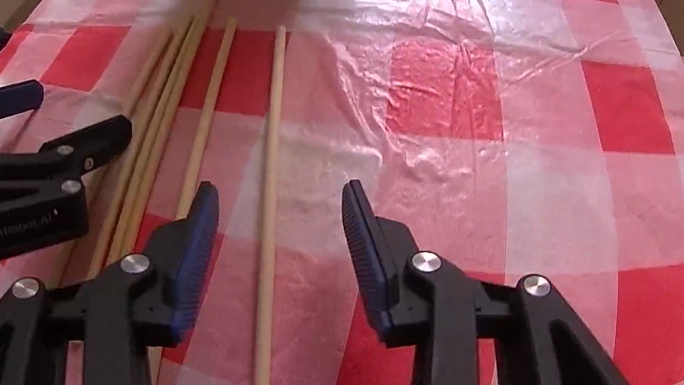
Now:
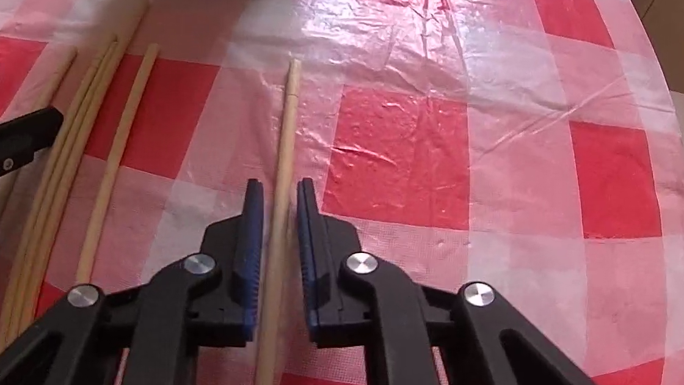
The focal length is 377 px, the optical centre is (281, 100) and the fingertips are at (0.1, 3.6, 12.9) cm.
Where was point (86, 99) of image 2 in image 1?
[175, 66]
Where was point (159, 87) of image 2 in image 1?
[241, 50]
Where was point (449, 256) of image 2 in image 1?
[490, 160]
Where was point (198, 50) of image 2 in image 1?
[270, 21]
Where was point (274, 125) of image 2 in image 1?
[341, 71]
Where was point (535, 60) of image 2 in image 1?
[548, 14]
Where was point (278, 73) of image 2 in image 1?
[340, 33]
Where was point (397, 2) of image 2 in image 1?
out of view
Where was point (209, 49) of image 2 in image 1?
[280, 19]
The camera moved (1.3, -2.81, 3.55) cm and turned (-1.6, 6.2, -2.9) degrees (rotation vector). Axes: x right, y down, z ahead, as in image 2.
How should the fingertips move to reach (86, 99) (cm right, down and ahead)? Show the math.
Match in image 1: (175, 66)
Lens distortion: noticeable, but triangulation still works here
Corrected for the turn = (175, 66) rotated by (1.6, -6.2, 2.9) degrees = (131, 47)
Parallax in y = 47 - 99 = -52 px
Pixels from centre = 47 - 100 = -53 px
Depth = (focal length · move down - pixels from centre · move ahead) / parallax = (377 · (-2.81) - (-53) · 3.55) / (-52) = (-1059.37 - (-188.15)) / (-52) = -871.22 / (-52) = 16.8 cm
Right of the camera ≈ -9.6 cm
Down from the camera ≈ 0.0 cm
From the fingertips = (right, down, depth) - fingertips = (-9.6, 0.0, 16.8) - (0.1, 3.6, 12.9) = (-9.7, -3.6, 3.9) cm
Between the fingers? no
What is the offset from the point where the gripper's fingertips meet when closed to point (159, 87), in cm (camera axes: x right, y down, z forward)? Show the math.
Match in image 1: (241, 50)
Lens distortion: small
Corrected for the turn = (241, 50) rotated by (1.6, -6.2, 2.9) degrees = (202, 35)
Parallax in y = 35 - 87 = -52 px
Pixels from centre = 35 - 100 = -65 px
Depth = (focal length · move down - pixels from centre · move ahead) / parallax = (377 · (-2.81) - (-65) · 3.55) / (-52) = (-1059.37 - (-230.75)) / (-52) = -828.62 / (-52) = 15.9 cm
Right of the camera ≈ -5.4 cm
Down from the camera ≈ -0.6 cm
From the fingertips = (right, down, depth) - fingertips = (-5.4, -0.6, 15.9) - (0.1, 3.6, 12.9) = (-5.5, -4.2, 3.0) cm
Between the fingers? no
